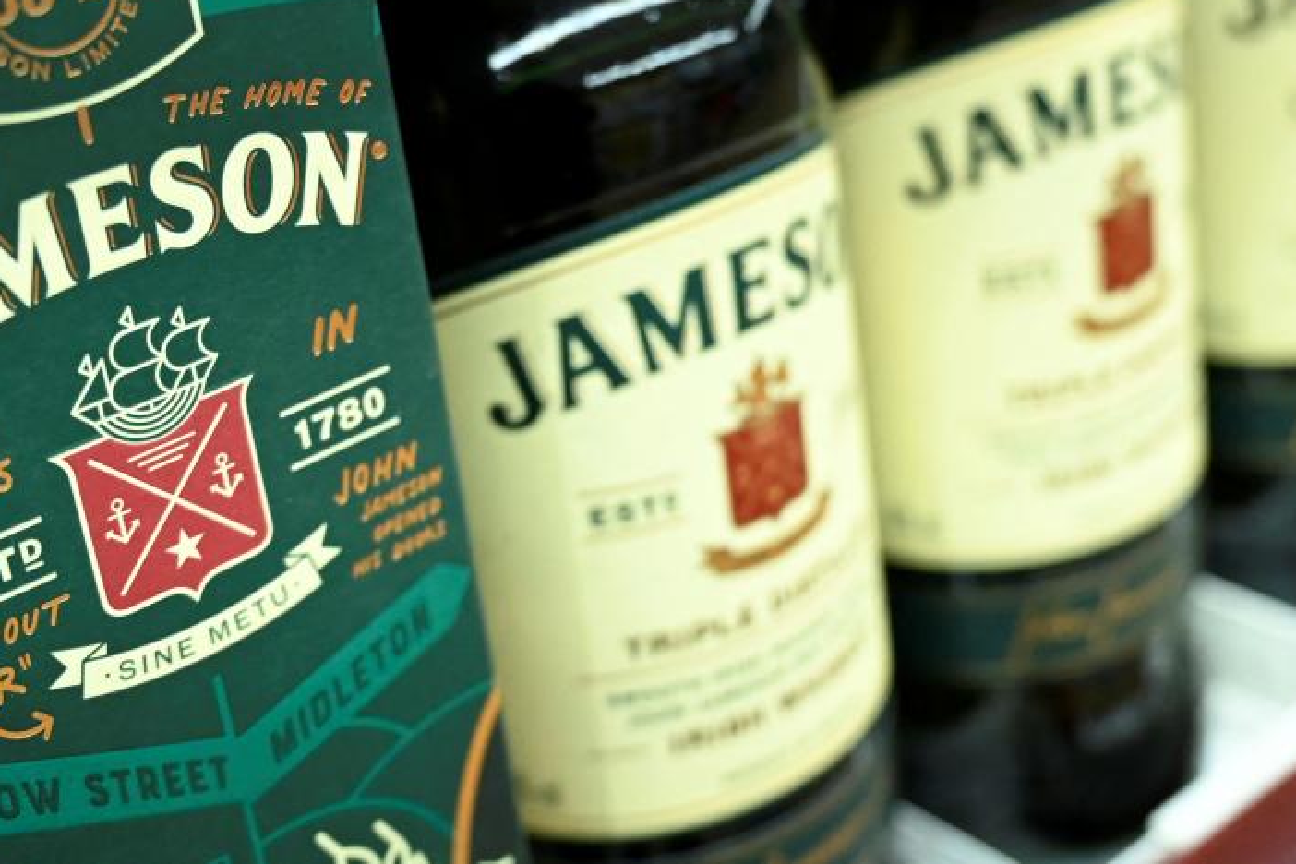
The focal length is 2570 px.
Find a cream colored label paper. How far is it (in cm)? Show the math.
Location: (672, 510)
Edges: (667, 831), (682, 211)
Apparent size = √((682 − 667)² + (831 − 211)²) = 620 px
True size ≈ 10.0 cm
Distance from the camera = focal length × true size / apparent size = 2570 × 10.0 / 620 = 41.5 cm
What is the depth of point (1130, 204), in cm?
46.9
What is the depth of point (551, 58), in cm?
38.8
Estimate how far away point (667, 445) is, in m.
0.406
